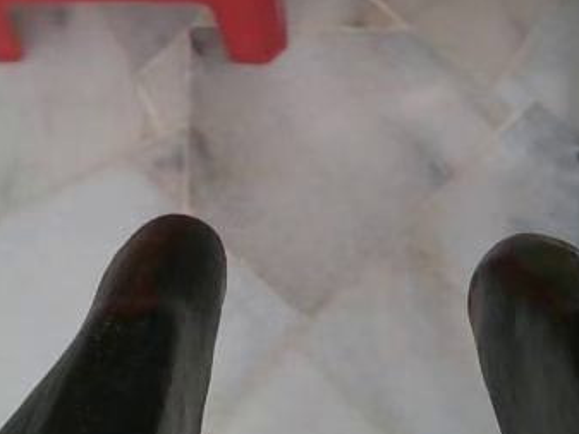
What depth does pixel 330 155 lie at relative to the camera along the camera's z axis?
727 mm

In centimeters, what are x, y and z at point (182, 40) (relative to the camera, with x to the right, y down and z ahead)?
(-11.8, -19.4, 77.7)

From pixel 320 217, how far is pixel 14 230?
1.033 feet

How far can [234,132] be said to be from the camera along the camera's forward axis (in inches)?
29.10

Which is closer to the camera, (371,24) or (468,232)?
(468,232)

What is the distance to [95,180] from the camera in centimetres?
73.2

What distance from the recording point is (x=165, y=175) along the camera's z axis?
2.392ft

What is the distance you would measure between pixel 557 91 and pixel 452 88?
0.367ft

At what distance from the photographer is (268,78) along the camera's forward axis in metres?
0.76

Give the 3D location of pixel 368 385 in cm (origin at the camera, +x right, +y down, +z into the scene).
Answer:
(7.4, 16.1, 65.6)

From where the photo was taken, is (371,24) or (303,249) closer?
(303,249)

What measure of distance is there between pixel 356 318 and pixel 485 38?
1.123 feet

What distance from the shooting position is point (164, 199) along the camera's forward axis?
0.72 metres

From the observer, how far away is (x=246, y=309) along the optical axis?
0.68 meters

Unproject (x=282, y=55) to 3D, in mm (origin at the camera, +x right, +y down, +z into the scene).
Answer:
(-8, -174, 765)

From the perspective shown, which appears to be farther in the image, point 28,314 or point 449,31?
point 449,31

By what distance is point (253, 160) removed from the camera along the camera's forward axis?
2.392ft

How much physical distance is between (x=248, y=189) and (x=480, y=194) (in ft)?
0.78

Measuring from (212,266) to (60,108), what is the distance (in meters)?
0.70

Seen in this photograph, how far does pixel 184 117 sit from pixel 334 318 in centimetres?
26.6

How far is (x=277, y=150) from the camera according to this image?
73.1 cm
